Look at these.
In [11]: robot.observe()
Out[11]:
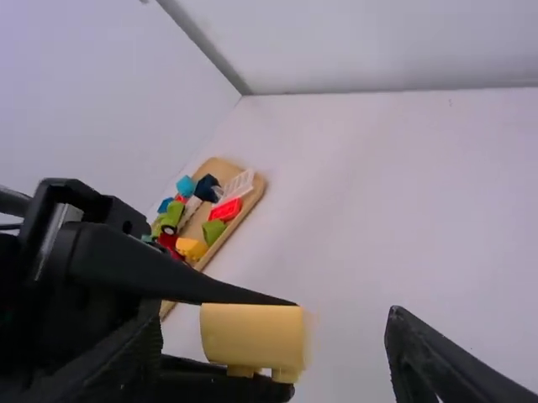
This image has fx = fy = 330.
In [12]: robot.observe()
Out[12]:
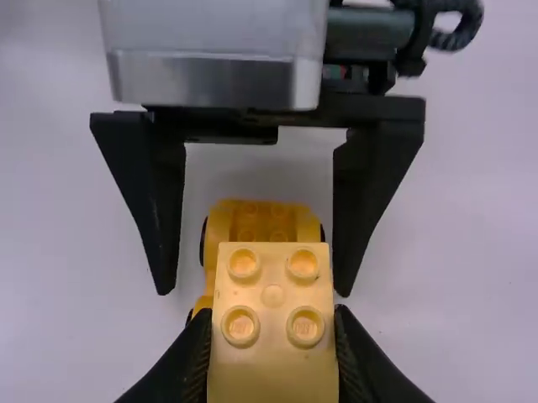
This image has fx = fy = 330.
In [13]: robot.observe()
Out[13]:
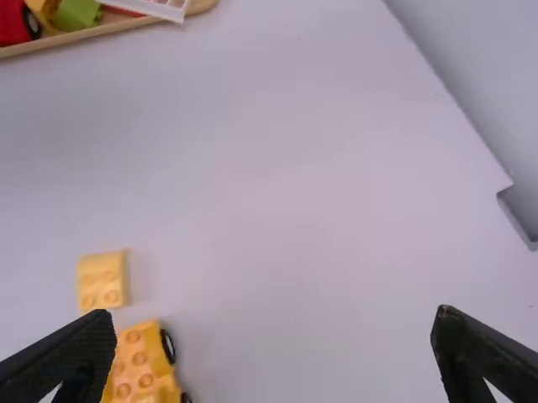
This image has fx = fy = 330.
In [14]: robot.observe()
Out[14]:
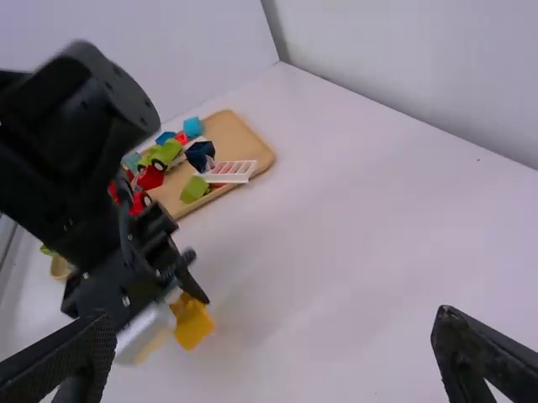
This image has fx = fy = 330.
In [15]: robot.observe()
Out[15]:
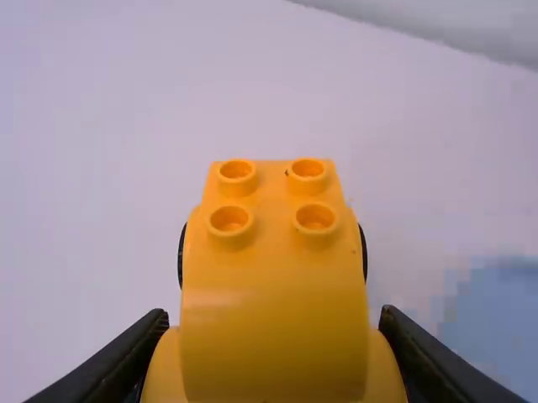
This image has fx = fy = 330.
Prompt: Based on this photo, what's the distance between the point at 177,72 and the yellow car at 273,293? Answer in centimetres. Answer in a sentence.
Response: The estimated distance from the yellow car at 273,293 to the point at 177,72 is 25.1 cm.

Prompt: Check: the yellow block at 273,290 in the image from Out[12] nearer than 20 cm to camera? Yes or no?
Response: Yes

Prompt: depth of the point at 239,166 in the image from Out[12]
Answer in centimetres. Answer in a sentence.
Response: Along the camera's viewing axis, the point at 239,166 in the image from Out[12] is 21.7 cm out.

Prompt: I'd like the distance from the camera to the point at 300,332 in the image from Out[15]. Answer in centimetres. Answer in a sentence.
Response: By my estimate, the point at 300,332 in the image from Out[15] is 6.3 cm from the camera.

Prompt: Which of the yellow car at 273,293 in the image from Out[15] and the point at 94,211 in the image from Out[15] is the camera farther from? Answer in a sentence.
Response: Measured from the camera, the farther of the yellow car at 273,293 in the image from Out[15] and the point at 94,211 in the image from Out[15] is the point at 94,211 in the image from Out[15].

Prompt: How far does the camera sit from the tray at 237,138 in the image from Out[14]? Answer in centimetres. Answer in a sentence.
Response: The distance from the camera to the tray at 237,138 in the image from Out[14] is 60.3 cm.

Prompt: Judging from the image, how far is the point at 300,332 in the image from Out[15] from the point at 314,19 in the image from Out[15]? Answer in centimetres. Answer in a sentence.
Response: distance from the point at 300,332 in the image from Out[15] to the point at 314,19 in the image from Out[15] is roughly 30.2 cm

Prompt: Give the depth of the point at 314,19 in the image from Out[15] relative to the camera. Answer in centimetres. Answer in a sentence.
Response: The distance from the camera to the point at 314,19 in the image from Out[15] is 29.4 cm.

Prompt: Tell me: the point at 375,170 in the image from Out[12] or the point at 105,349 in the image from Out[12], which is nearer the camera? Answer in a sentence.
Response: Of the two, the point at 375,170 in the image from Out[12] and the point at 105,349 in the image from Out[12], the one nearest the camera is the point at 375,170 in the image from Out[12].

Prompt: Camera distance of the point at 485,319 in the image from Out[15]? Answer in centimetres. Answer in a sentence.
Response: In camera coordinates, the point at 485,319 in the image from Out[15] has a depth of 17.7 cm.

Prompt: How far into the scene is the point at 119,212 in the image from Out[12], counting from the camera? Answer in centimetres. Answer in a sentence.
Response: The depth of the point at 119,212 in the image from Out[12] is 19.6 cm.

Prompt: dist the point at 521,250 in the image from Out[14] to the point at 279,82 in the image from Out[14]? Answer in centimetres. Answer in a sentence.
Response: The point at 521,250 in the image from Out[14] and the point at 279,82 in the image from Out[14] sit about 58.6 cm from each other.

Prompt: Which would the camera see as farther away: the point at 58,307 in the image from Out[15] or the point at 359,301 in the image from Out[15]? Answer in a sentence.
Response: Between the point at 58,307 in the image from Out[15] and the point at 359,301 in the image from Out[15], the one lying at greater depth is the point at 58,307 in the image from Out[15].

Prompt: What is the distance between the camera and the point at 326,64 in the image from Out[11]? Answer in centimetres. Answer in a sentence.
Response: The range from the camera to the point at 326,64 in the image from Out[11] is 55.1 cm.

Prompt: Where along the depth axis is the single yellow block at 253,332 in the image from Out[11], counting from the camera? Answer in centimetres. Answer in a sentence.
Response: Measured from the camera, the single yellow block at 253,332 in the image from Out[11] is 10.3 cm away.

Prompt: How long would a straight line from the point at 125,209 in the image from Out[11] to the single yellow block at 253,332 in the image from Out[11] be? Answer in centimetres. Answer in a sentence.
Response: Going straight from the point at 125,209 in the image from Out[11] to the single yellow block at 253,332 in the image from Out[11] covers 9.4 cm.

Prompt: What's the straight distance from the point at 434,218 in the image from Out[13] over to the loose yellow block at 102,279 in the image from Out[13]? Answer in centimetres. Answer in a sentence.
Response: From the point at 434,218 in the image from Out[13] to the loose yellow block at 102,279 in the image from Out[13] it is 29.9 cm.

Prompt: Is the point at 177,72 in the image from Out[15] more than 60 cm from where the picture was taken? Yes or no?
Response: No

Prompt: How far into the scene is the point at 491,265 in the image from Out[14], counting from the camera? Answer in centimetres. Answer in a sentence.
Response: The distance from the camera to the point at 491,265 in the image from Out[14] is 28.6 cm.

